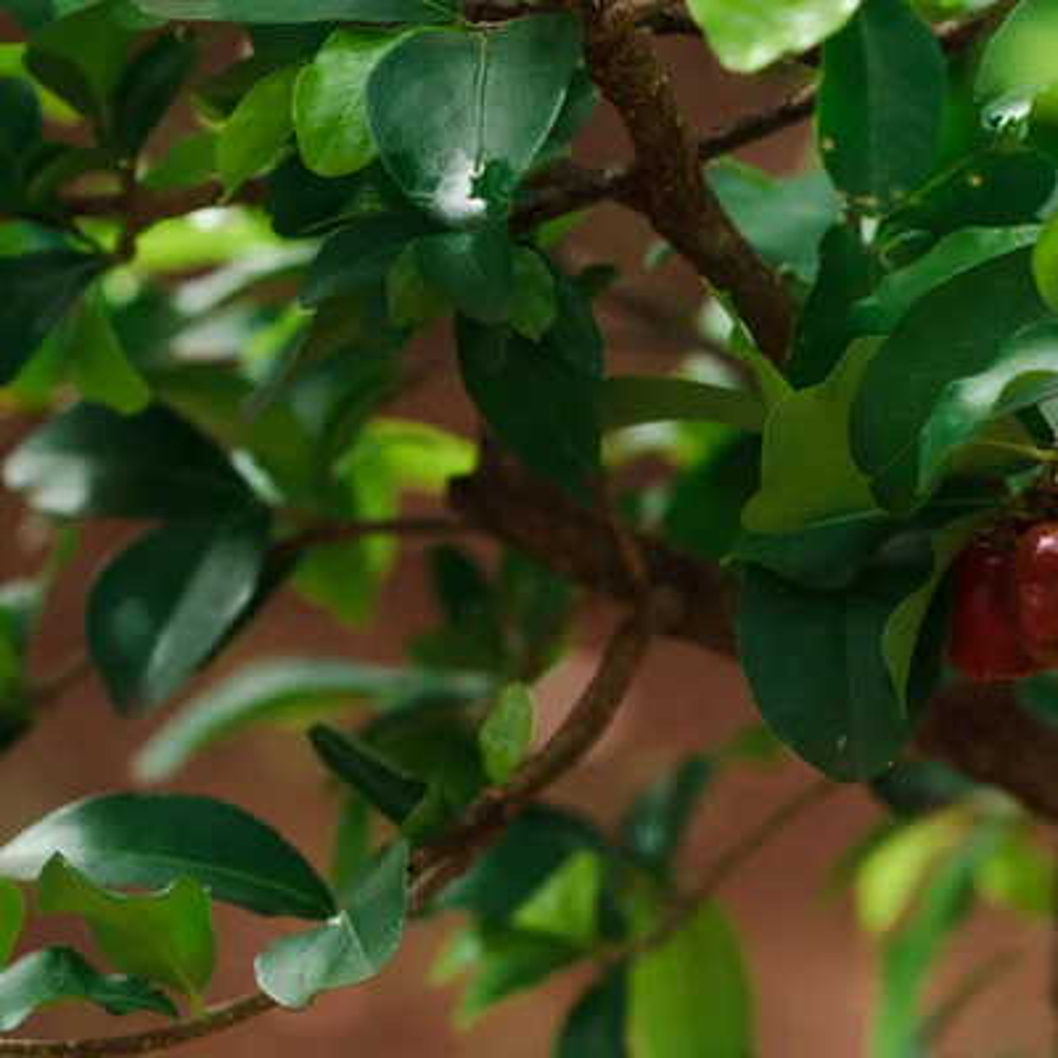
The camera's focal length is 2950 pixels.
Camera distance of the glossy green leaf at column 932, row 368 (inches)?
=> 12.8 inches
